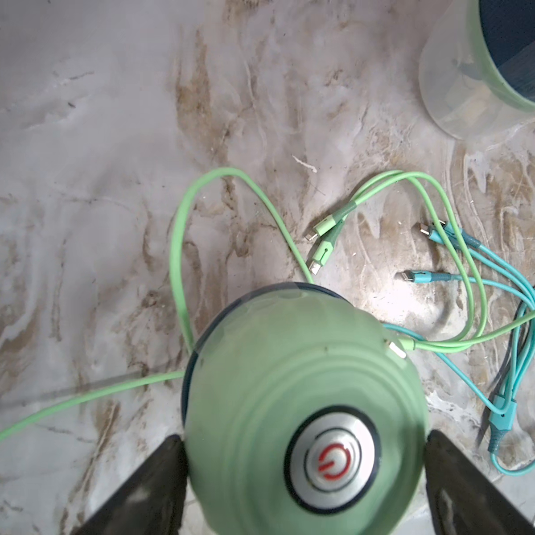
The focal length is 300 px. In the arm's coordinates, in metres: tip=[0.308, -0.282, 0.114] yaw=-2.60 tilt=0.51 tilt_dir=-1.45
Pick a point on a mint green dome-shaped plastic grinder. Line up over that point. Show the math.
Mint green dome-shaped plastic grinder: pixel (306, 405)
Going straight down, the gripper lands at: (306, 447)
Offset right in the picture ≈ -0.004 m
Offset up in the picture ≈ 0.020 m
Picture right, in the arm's axes = (cos(yaw), sin(yaw)) = (cos(-2.60), sin(-2.60)) = (-0.857, -0.516)
Picture up, in the arm's axes = (-sin(yaw), cos(yaw)) = (0.516, -0.857)
Move = offset right * picture right + offset up * picture up = -0.004 * (-0.857, -0.516) + 0.020 * (0.516, -0.857) = (0.014, -0.015) m
New position = tip + move = (0.308, -0.282) + (0.014, -0.015) = (0.322, -0.297) m
Distance to move = sqrt(0.014^2 + (-0.015)^2) = 0.021 m
Lined up before moving (within 0.02 m)? 0.021 >= 0.02, so no
